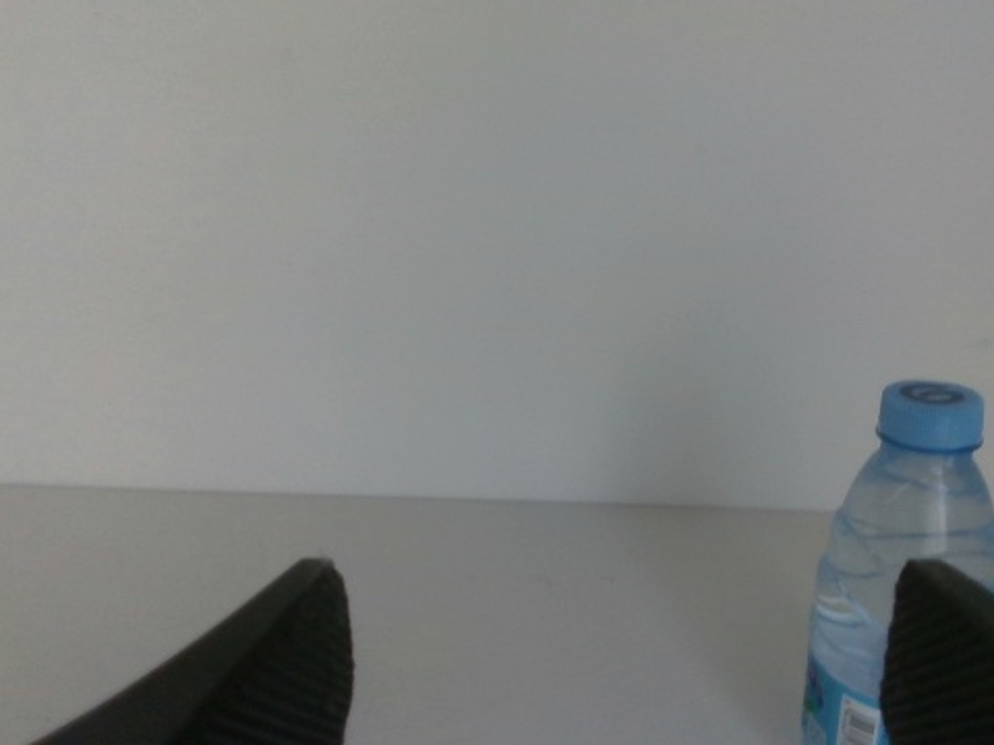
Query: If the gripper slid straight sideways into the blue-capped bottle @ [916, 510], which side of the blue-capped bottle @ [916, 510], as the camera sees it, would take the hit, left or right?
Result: Left
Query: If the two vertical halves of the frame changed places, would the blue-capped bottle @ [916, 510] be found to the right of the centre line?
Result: No
